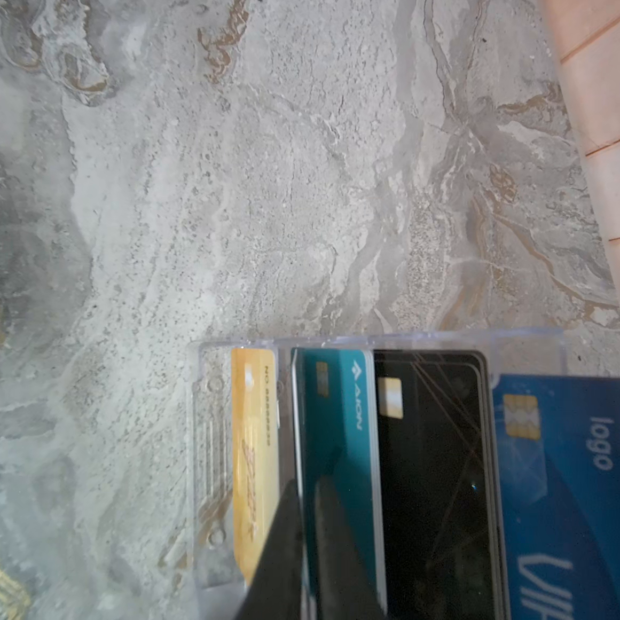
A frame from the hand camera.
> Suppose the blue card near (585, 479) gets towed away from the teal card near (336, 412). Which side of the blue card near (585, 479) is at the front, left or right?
Right
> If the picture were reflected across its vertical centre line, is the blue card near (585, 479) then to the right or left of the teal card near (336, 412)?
Left
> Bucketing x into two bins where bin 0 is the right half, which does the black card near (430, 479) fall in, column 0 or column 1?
Column 0
